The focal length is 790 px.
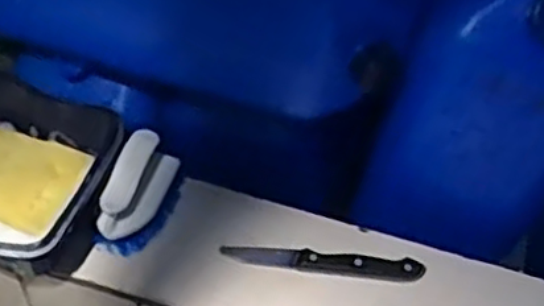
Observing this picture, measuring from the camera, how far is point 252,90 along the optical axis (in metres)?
0.71

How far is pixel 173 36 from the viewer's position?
2.267 ft

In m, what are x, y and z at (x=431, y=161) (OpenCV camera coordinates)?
(0.142, 0.008, 0.710)

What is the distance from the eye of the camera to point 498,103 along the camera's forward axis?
0.65 m

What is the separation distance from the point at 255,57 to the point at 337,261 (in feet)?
0.64

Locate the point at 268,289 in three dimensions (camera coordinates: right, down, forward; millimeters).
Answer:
(-3, 121, 699)

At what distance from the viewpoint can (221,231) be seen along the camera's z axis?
2.386ft

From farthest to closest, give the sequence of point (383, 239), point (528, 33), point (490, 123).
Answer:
point (383, 239) > point (490, 123) > point (528, 33)

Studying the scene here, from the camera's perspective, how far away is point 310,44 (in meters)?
0.66

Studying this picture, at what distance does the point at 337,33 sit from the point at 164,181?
21.6cm

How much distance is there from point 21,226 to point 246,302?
205 millimetres

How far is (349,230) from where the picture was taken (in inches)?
29.12

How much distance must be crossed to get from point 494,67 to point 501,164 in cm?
11.2

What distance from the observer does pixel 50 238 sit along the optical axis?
0.62m

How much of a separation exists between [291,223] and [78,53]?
10.01 inches

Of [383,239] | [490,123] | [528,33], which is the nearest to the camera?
[528,33]

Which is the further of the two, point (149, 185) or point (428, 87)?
point (149, 185)

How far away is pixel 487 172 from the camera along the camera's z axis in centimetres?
70.3

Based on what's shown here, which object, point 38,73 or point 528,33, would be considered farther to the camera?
point 38,73

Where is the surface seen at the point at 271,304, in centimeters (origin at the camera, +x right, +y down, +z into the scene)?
(-0.1, 13.2, 68.9)

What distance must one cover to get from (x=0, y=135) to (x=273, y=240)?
0.894 ft

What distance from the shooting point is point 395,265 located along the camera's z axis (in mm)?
718
